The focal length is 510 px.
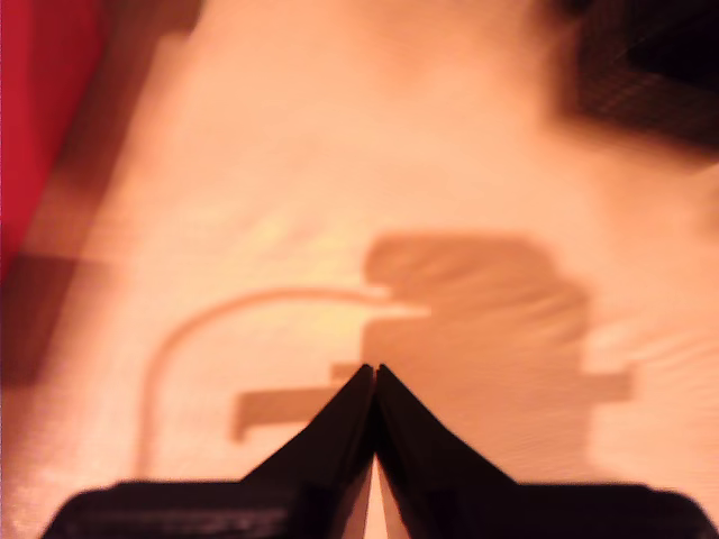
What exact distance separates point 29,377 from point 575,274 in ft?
0.863

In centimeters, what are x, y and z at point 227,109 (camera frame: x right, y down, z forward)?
(-6.8, -7.9, 25.1)

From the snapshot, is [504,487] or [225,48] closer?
[504,487]

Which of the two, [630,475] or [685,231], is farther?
[685,231]

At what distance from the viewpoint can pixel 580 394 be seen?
0.867 ft

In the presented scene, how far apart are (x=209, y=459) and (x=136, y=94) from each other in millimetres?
171

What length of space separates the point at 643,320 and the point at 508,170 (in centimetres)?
11.0

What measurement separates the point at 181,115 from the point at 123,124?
0.026 metres

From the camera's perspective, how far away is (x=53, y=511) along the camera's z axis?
0.671 ft

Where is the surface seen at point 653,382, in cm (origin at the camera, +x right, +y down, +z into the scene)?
(15.3, 6.0, 27.5)

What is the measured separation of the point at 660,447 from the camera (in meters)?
0.269

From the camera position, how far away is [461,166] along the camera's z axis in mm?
273

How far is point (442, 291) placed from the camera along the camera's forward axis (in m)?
0.258

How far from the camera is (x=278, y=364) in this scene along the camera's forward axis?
0.768 feet

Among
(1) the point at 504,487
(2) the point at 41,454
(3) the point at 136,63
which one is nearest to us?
(1) the point at 504,487

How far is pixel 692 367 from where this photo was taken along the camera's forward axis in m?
0.281

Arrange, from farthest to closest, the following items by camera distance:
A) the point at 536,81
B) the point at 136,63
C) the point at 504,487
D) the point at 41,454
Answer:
1. the point at 536,81
2. the point at 136,63
3. the point at 41,454
4. the point at 504,487

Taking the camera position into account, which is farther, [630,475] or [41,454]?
[630,475]

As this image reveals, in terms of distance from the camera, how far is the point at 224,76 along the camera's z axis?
253 millimetres

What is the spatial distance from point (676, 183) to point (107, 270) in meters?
0.309

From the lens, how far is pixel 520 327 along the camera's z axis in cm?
26.4

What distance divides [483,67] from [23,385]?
0.894 feet

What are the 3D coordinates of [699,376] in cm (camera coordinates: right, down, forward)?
(18.2, 5.9, 28.1)
